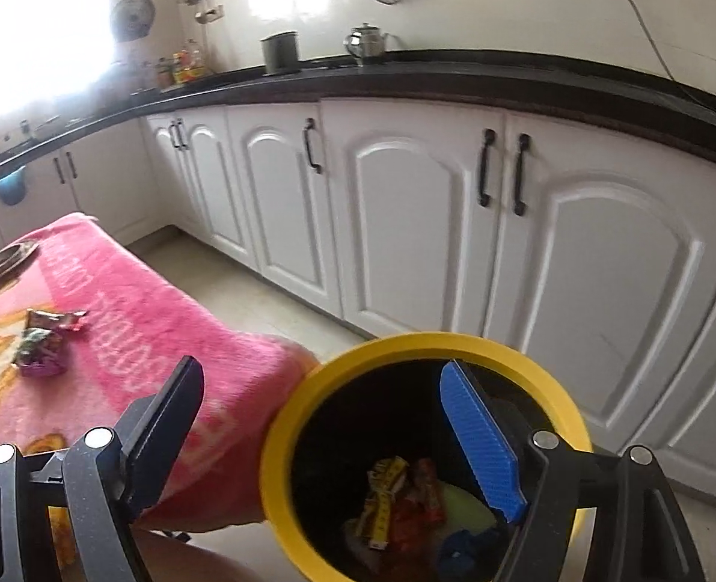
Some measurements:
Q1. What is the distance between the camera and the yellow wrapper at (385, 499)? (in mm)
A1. 386

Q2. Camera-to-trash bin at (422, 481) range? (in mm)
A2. 404

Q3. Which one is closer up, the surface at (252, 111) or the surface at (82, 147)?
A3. surface at (252, 111)

